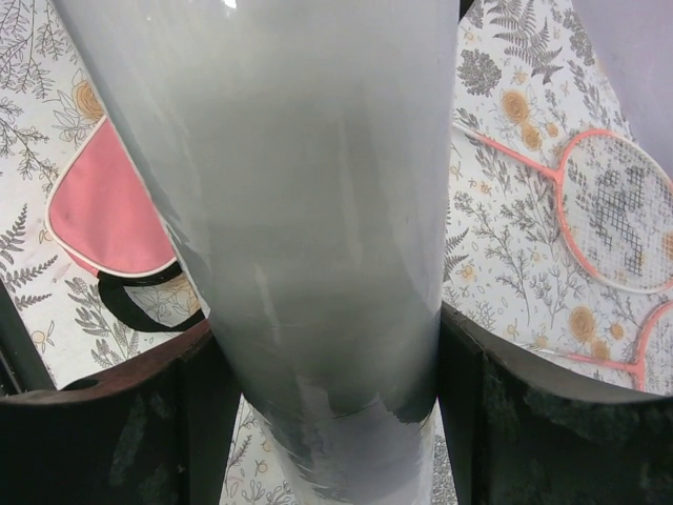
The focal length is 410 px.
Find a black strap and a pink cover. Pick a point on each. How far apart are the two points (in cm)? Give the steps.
Black strap: pixel (116, 299), depth ≈ 28.6 cm
Pink cover: pixel (101, 213), depth ≈ 29.4 cm
Difference in the image plane ≈ 6.3 cm
Depth difference = 29.4 - 28.6 = 0.8 cm
Straight-line distance = √(difference in the image plane² + depth difference²) = √(6.3² + 0.8²) = 6.4 cm
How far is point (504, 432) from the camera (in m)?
0.078
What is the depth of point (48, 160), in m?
0.307
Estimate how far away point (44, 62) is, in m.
0.315
